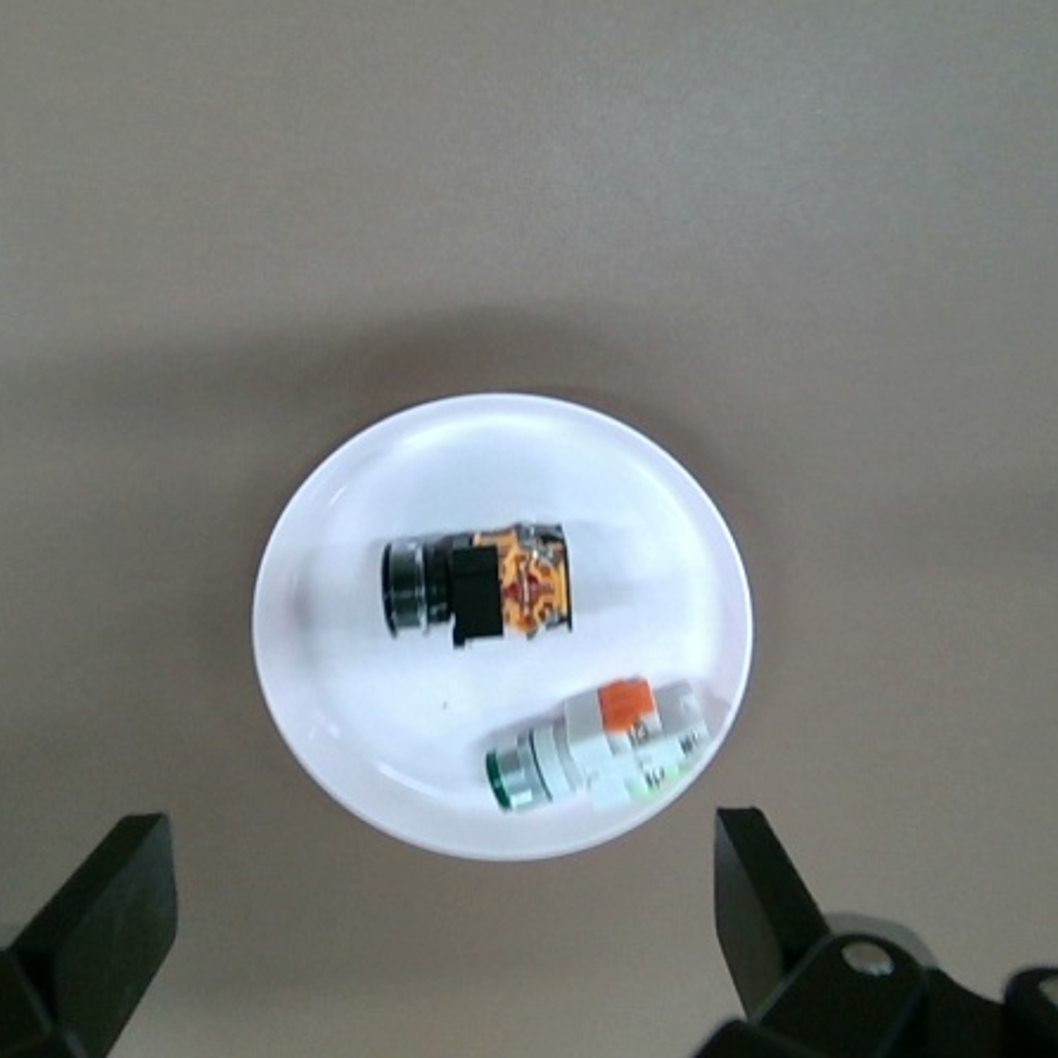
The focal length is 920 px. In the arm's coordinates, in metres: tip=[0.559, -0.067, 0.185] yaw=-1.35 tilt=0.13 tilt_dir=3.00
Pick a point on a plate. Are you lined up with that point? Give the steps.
Plate: at (390, 719)
Where the gripper would land: (490, 550)
Error right in the image ≈ -0.042 m
Error up in the image ≈ -0.078 m
Image right, in the arm's axes = (cos(yaw), sin(yaw)) = (cos(-1.35), sin(-1.35)) = (0.219, -0.976)
Image up, in the arm's axes = (-sin(yaw), cos(yaw)) = (0.976, 0.219)
Move = error right · image right + error up · image up = -0.042 · (0.219, -0.976) + (-0.078) · (0.976, 0.219) = (-0.085, 0.024) m
New position = tip + move = (0.559, -0.067) + (-0.085, 0.024) = (0.474, -0.043) m
Length of the move = √((-0.085)² + 0.024²) = 0.088 m
Lined up (within 0.02 m)? 0.088 ≥ 0.02, so no
